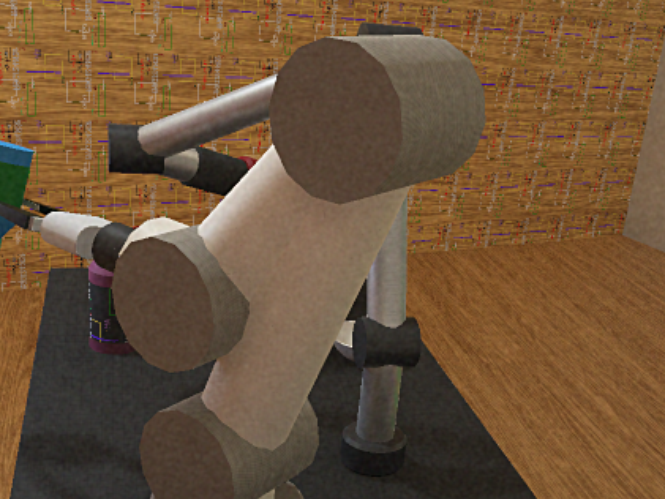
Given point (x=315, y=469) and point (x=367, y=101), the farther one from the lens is point (x=315, y=469).
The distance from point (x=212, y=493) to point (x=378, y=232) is 26.4 cm.
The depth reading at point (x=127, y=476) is 92.6 cm.
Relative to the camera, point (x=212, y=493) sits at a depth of 76.1 cm.
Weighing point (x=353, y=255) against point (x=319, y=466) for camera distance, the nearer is point (x=353, y=255).
